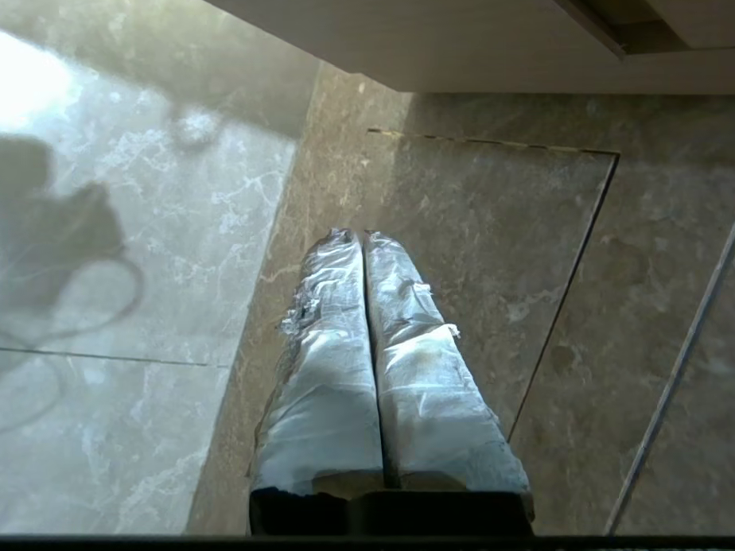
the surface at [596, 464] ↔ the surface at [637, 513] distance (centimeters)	3.4
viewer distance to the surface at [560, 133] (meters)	0.410
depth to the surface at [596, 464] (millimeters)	350
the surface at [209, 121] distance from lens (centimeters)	63.5
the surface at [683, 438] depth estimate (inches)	12.5
